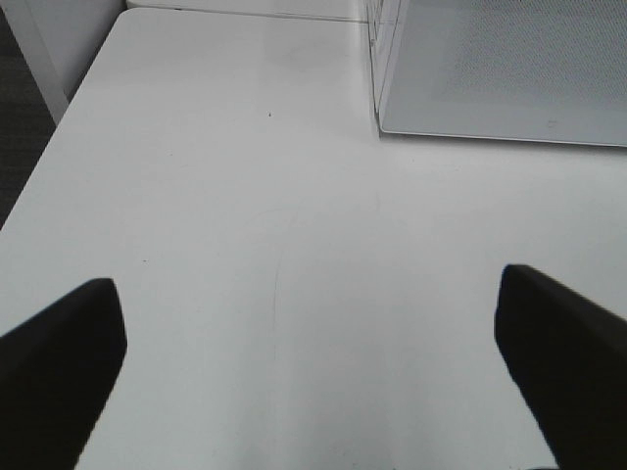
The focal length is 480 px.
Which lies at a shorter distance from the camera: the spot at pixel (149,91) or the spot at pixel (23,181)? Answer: the spot at pixel (149,91)
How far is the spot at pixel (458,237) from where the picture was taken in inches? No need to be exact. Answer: 18 inches
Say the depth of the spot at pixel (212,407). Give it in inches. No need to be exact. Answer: 13 inches
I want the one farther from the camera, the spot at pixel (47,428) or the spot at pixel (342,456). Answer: the spot at pixel (342,456)
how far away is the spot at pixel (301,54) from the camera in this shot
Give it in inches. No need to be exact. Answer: 25 inches
